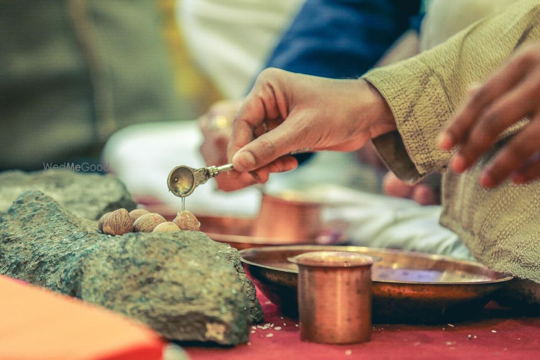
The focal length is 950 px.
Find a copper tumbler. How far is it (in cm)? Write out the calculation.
Position in the image: (335, 297)
Opposite edges: (329, 251), (340, 343)
Size in the image = √((340 − 329)² + (343 − 251)²) = 93 px
Real size ≈ 7.3 cm
Distance = focal length × real size / size in the image = 950 × 7.3 / 93 = 74.6 cm
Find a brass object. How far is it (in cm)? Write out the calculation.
Position in the image: (391, 282)
Opposite edges: (244, 269), (499, 288)
Size in the image = √((499 − 244)² + (288 − 269)²) = 256 px
Real size ≈ 22.0 cm
Distance = focal length × real size / size in the image = 950 × 22.0 / 256 = 81.6 cm
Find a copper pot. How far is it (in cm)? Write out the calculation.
Position in the image: (288, 218)
Opposite edges: (257, 217), (320, 219)
Size in the image = √((320 − 257)² + (219 − 217)²) = 63 px
Real size ≈ 7.9 cm
Distance = focal length × real size / size in the image = 950 × 7.9 / 63 = 119.1 cm
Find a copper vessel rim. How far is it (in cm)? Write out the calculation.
Position in the image: (377, 249)
Opposite edges: (238, 251), (513, 277)
Size in the image = √((513 − 238)² + (277 − 251)²) = 276 px
Real size ≈ 26.4 cm
Distance = focal length × real size / size in the image = 950 × 26.4 / 276 = 90.9 cm
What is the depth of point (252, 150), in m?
0.890
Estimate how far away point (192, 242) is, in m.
0.760
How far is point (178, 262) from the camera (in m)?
0.739
